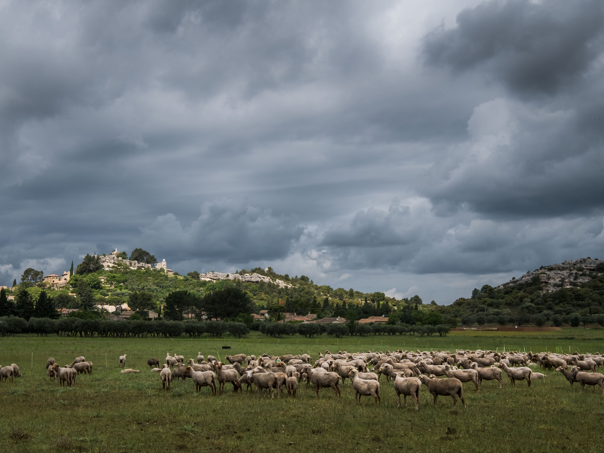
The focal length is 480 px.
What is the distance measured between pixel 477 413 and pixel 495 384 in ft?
31.5

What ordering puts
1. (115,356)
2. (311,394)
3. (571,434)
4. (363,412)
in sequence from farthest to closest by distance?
(115,356)
(311,394)
(363,412)
(571,434)

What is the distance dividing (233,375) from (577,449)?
47.3 ft

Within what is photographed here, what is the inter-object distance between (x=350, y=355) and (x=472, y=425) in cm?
1973

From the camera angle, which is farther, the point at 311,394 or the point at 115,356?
the point at 115,356

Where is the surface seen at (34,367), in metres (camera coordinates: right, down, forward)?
(-18.95, 10.04, 33.50)

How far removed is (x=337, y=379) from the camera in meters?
21.3

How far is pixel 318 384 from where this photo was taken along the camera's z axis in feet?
71.1

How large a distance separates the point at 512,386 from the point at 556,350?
33334 mm

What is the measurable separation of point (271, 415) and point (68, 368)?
14095mm

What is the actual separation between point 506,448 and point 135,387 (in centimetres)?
1779

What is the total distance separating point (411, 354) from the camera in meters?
34.2

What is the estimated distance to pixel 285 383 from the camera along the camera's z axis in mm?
21572

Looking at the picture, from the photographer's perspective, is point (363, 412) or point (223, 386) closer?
point (363, 412)

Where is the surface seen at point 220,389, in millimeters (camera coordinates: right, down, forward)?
(-3975, 7922, 23171)

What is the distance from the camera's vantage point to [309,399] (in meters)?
20.9

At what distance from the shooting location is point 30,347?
2158 inches

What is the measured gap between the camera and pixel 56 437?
14.3 m

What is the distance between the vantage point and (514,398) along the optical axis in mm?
21189

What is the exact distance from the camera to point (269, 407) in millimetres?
18747

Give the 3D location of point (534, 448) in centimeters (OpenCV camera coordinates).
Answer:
(649, 623, 1354)

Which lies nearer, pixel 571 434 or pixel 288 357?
pixel 571 434

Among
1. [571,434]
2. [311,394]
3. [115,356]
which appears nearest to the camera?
[571,434]
